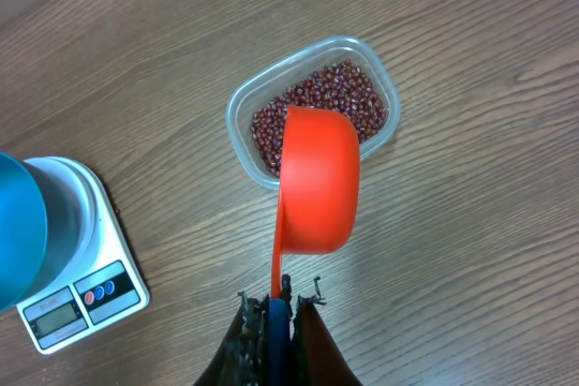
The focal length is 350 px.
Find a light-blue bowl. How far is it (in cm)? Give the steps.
Location: (12, 212)
Endpoints: (13, 159), (13, 303)
Apparent size = 303 − 159 = 144 px
Physical size ≈ 15.2 cm
Distance = focal length × physical size / apparent size = 350 × 15.2 / 144 = 36.9 cm
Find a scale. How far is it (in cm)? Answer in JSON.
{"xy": [95, 294], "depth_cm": 40.1}
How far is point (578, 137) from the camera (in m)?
0.359
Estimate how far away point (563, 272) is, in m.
0.350
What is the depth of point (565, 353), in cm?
34.3
